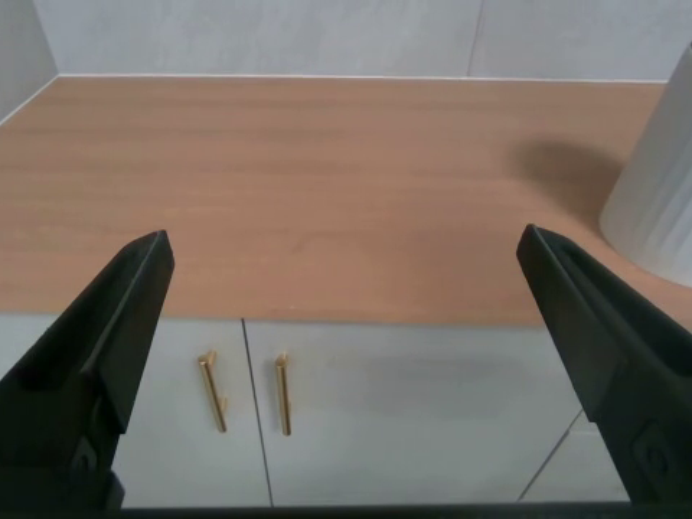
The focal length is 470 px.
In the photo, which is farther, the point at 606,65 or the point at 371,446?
the point at 606,65

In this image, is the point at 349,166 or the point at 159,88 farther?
the point at 159,88

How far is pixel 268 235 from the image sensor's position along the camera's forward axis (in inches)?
20.31

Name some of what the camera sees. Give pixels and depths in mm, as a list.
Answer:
- white cabinet doors (257, 418): 600 mm

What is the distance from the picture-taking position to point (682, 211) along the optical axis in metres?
0.46

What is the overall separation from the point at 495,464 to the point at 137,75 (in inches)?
36.80

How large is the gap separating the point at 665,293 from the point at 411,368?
26.5 cm

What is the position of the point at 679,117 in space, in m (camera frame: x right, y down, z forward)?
(0.301, -0.129, 0.442)

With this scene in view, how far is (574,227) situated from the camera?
564mm

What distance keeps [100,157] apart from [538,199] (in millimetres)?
592

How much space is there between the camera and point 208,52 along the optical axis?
2.831ft

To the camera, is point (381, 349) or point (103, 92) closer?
point (381, 349)

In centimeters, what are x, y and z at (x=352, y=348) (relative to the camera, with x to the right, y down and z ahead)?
(0.5, 9.2, 48.8)

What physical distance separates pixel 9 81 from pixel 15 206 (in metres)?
0.35

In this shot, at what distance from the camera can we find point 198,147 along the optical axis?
666 mm

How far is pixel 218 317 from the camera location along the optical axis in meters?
0.43

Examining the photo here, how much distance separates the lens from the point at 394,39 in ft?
2.85

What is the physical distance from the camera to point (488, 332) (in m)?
0.47
